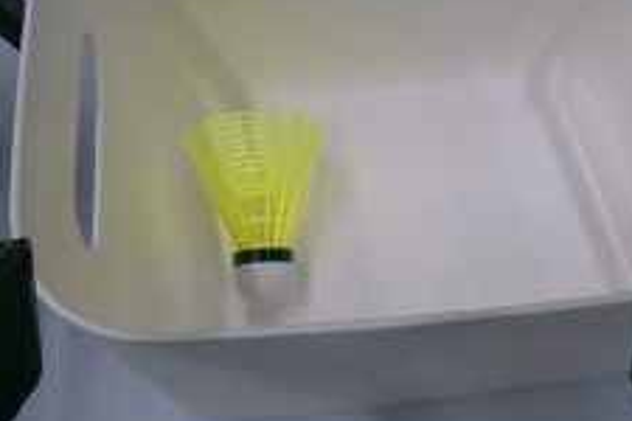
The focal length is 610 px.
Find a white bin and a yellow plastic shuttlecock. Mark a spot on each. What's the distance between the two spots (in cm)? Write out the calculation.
White bin: pixel (487, 15), depth ≈ 30.7 cm
Yellow plastic shuttlecock: pixel (251, 147), depth ≈ 26.5 cm
Offset in the image plane ≈ 13.7 cm
Depth offset = 30.7 − 26.5 = 4.2 cm
Straight-line distance = √(offset in the image plane² + depth offset²) = √(13.7² + 4.2²) = 14.3 cm
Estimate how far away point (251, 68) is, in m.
0.315
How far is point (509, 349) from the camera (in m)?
0.167
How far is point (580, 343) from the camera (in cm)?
17.1
